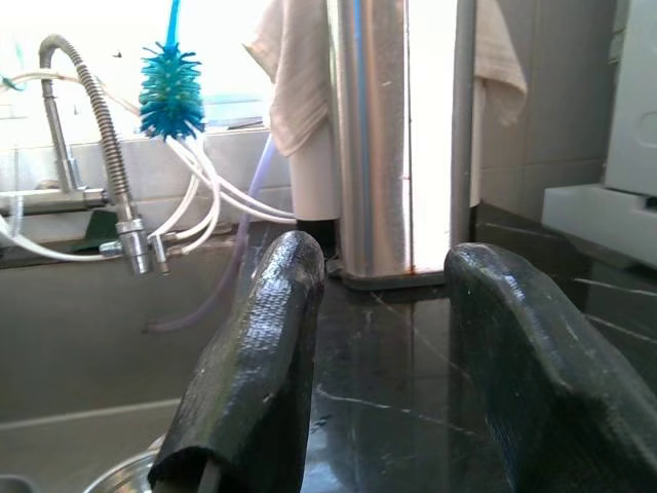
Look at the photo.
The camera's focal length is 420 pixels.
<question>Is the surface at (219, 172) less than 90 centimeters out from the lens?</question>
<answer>yes</answer>
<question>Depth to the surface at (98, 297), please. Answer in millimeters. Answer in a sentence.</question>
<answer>In camera coordinates, the surface at (98, 297) has a depth of 488 millimeters.</answer>
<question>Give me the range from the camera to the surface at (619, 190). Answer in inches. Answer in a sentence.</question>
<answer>In camera coordinates, the surface at (619, 190) has a depth of 17.7 inches.</answer>
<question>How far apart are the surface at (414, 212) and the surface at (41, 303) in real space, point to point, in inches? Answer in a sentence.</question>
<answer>The segment joining the surface at (414, 212) and the surface at (41, 303) has a length of 17.6 inches.</answer>
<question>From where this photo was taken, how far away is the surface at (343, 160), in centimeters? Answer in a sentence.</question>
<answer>From where the picture was taken, the surface at (343, 160) is about 32.9 centimeters away.</answer>
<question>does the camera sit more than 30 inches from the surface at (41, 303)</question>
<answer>no</answer>
